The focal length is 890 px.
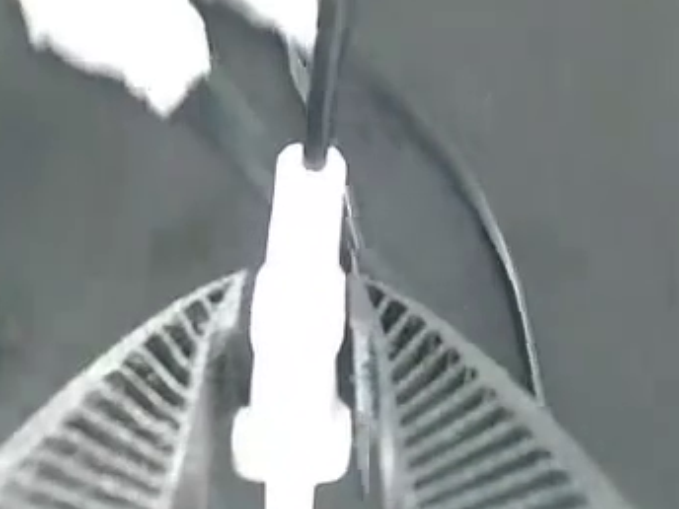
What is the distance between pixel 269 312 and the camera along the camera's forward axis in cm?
11.7

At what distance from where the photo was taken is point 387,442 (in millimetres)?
100

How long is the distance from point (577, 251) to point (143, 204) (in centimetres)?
11.9

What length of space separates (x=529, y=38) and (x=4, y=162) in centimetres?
15.1

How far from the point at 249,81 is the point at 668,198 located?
0.13 meters

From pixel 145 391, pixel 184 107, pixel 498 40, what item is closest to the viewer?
pixel 145 391

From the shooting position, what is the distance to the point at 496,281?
0.24 metres

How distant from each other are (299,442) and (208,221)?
11.4 centimetres

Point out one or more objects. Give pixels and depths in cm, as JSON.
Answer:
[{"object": "white plug", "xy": [293, 393], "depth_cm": 11.6}]

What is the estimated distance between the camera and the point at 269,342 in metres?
0.12

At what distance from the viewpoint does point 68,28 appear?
21.9 centimetres

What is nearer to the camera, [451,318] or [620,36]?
[451,318]

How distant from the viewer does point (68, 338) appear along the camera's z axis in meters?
0.21

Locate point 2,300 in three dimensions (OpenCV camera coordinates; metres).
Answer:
(-0.076, 0.010, 0.206)

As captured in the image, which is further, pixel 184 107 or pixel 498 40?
pixel 498 40

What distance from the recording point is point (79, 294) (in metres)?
0.21

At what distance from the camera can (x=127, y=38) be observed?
8.81 inches

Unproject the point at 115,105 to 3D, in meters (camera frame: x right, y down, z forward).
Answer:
(-0.056, -0.037, 0.222)
